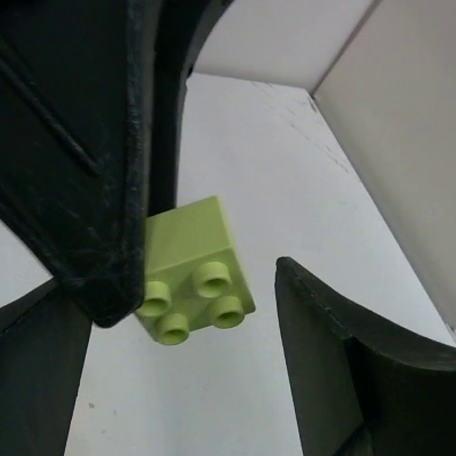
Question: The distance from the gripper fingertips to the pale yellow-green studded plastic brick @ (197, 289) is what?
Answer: roughly 3.1 cm

